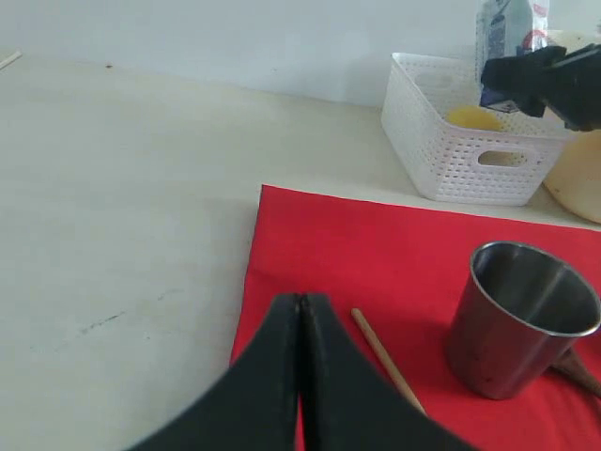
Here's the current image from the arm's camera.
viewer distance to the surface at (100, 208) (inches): 16
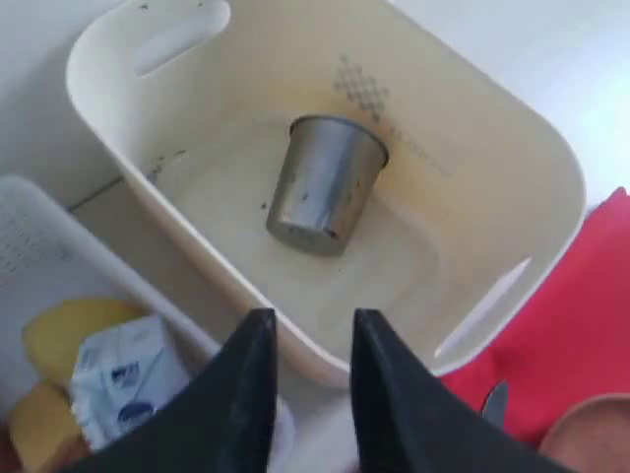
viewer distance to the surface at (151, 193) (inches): 9
